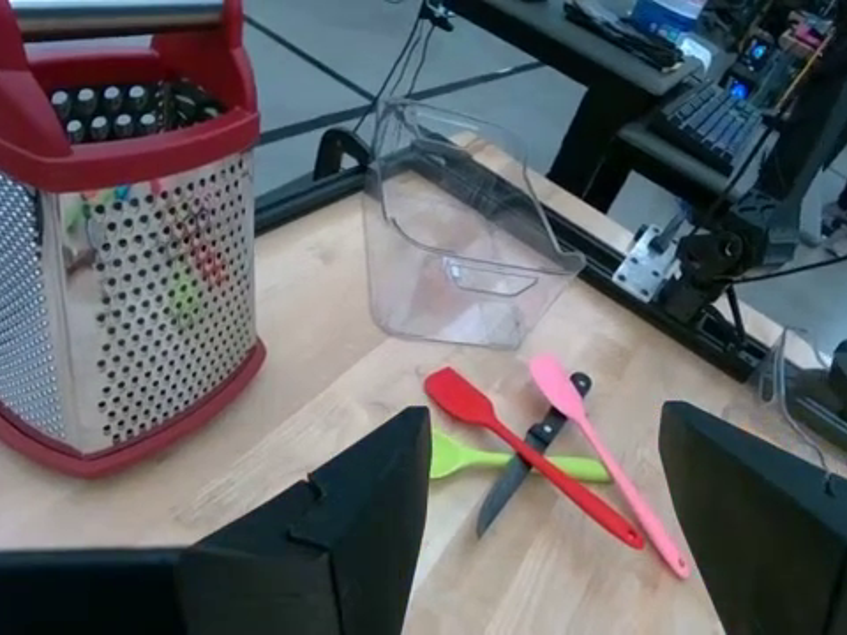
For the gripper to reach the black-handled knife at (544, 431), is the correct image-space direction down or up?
Down
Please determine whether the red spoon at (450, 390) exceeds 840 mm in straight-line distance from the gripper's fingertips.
No
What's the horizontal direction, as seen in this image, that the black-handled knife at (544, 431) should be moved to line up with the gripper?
Left
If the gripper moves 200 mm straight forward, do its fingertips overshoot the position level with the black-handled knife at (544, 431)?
No
